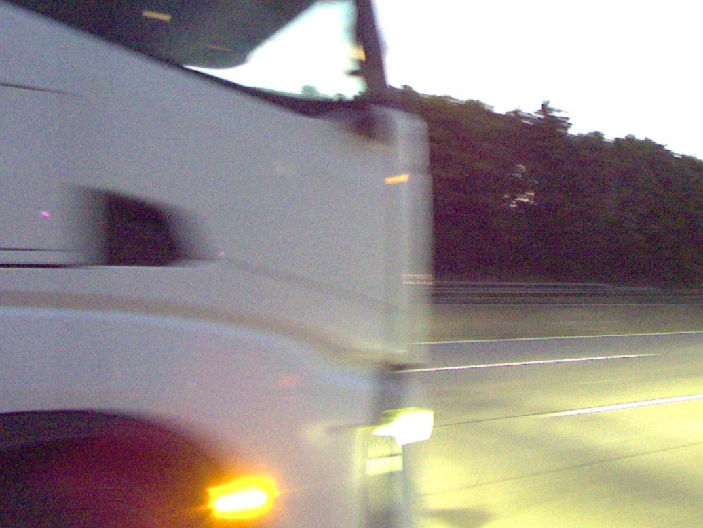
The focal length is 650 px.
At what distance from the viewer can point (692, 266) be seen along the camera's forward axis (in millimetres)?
63992

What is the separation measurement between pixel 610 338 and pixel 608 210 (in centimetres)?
3860

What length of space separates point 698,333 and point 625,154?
43.5m

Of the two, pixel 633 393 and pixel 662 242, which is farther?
pixel 662 242

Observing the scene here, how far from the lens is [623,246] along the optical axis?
2310 inches

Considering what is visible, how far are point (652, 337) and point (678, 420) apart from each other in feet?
38.5

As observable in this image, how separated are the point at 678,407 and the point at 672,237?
2276 inches

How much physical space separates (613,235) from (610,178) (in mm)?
6040

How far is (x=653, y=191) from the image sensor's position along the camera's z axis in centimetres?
5791

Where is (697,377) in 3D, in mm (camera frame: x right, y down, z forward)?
(5695, 1802, 10508)

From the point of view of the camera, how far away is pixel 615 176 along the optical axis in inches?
2120

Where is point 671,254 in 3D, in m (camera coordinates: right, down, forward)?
(31.89, -0.88, 63.78)

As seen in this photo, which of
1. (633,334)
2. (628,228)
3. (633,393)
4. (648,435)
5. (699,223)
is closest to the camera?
(648,435)

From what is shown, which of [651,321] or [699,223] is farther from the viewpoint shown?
[699,223]

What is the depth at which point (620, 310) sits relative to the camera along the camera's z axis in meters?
19.9

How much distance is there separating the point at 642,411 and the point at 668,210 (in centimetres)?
6003

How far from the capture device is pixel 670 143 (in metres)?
65.2

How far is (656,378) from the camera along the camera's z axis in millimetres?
10303

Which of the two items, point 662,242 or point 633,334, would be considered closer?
point 633,334

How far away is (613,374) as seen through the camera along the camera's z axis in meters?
10.5

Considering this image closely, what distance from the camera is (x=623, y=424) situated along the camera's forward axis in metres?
6.80

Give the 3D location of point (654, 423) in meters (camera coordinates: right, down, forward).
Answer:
(3.30, 1.67, 6.95)

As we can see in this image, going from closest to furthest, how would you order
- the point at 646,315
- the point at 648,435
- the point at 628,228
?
the point at 648,435 < the point at 646,315 < the point at 628,228
